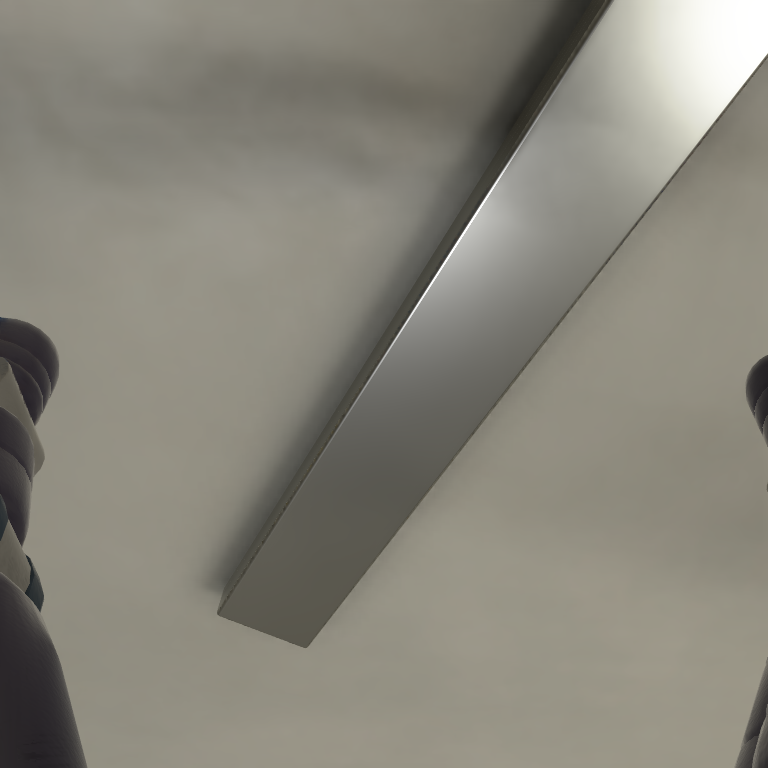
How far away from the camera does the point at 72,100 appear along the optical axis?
225 mm

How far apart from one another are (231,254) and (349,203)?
0.049 metres

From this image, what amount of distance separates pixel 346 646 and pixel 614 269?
24.3 centimetres

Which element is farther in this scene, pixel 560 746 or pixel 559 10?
pixel 560 746

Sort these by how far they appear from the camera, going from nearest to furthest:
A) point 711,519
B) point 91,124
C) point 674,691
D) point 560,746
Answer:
1. point 91,124
2. point 711,519
3. point 674,691
4. point 560,746

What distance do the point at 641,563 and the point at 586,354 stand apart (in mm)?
123

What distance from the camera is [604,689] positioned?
0.379 meters

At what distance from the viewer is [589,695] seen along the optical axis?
38.3 cm

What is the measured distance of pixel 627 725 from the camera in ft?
1.300

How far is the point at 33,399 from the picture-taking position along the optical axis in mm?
117

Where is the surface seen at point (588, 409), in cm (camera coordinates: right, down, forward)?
(8.5, 1.1, 28.2)

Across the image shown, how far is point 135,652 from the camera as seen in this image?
1.240 feet

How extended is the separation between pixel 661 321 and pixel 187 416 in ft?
0.646

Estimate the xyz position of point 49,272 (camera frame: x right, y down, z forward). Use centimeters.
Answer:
(-12.7, -4.2, 25.8)

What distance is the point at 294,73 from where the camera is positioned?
0.218 meters

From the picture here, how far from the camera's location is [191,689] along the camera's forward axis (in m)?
0.394

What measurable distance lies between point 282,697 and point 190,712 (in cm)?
6.0

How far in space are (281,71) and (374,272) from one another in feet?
0.245

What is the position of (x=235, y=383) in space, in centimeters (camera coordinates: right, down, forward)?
(-6.2, 0.0, 28.2)

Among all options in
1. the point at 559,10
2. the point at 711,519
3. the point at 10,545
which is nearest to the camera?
the point at 10,545

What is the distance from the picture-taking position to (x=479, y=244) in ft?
0.746

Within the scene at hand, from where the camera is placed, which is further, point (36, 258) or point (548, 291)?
point (36, 258)
